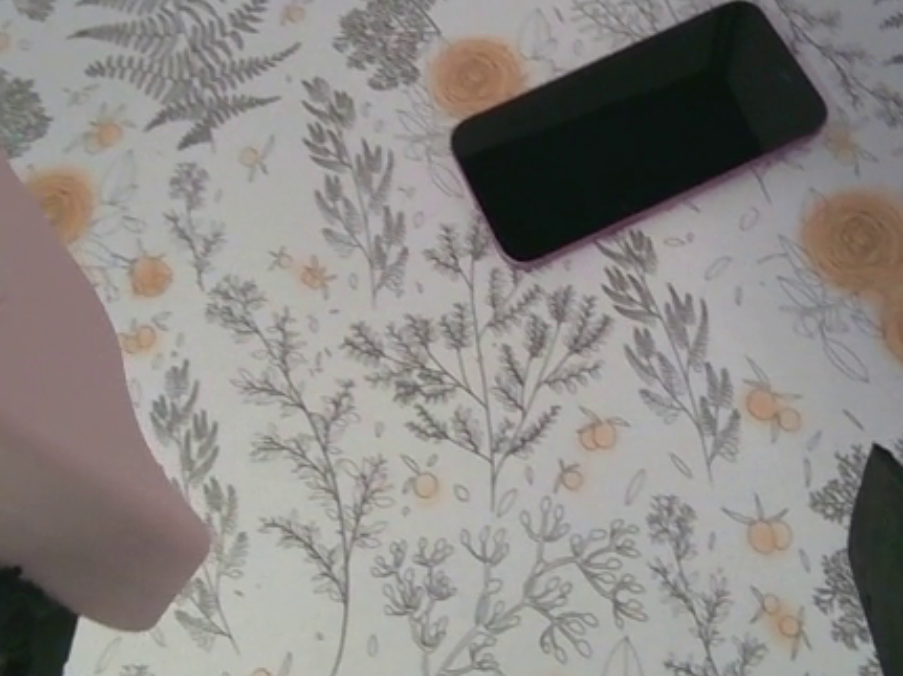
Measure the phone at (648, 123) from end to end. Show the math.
Physical size ≈ 14.6 cm
Edge pixels: (478, 202), (793, 56)
Apparent size = √((793 − 478)² + (202 − 56)²) = 347 px
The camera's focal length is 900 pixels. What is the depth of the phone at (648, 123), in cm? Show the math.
Depth = focal length × physical size ÷ apparent size = 900 × 14.6 ÷ 347 = 37.9 cm
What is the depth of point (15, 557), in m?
0.088
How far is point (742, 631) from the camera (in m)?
0.312
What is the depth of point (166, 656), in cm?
32.6
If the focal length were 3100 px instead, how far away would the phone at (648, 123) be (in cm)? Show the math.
Depth = focal length × physical size ÷ apparent size = 3100 × 14.6 ÷ 347 = 130.4 cm
